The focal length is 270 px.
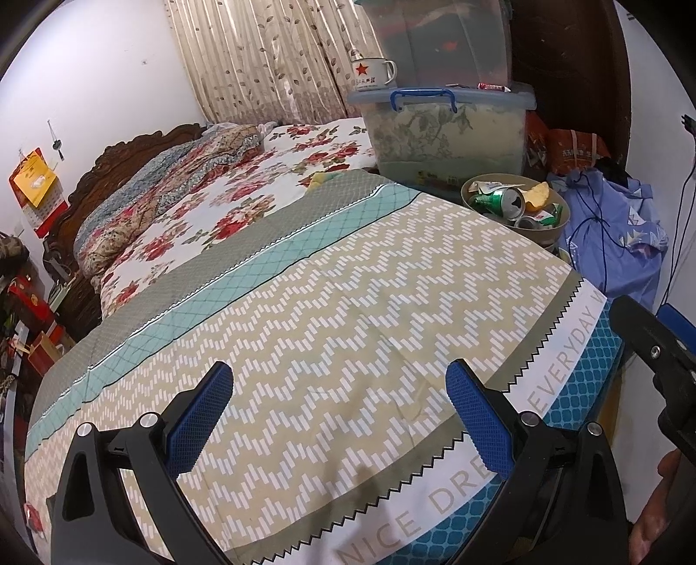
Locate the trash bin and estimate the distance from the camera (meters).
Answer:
[549, 235], 0.318 meters

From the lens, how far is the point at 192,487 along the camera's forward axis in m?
0.168

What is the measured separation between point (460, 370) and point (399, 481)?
4.87 inches

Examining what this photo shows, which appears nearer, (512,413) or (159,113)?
(512,413)

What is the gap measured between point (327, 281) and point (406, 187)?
25.8 centimetres

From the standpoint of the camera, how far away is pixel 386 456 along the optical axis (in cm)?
17.2

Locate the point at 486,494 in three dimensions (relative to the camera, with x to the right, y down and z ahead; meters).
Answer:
(0.104, 0.144, 0.129)

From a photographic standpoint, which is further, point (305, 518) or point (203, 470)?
point (203, 470)

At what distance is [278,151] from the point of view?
4.204ft

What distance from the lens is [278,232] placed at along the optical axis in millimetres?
459

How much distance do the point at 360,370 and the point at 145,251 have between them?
1045 mm

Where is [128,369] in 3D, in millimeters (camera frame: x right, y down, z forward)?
(-320, 115, 293)

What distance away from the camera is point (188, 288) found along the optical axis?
1.326ft

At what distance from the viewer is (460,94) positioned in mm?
386

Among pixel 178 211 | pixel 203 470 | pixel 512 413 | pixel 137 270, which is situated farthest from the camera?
pixel 178 211

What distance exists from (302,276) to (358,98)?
504 mm

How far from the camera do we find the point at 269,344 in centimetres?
27.5

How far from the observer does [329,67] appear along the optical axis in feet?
3.435
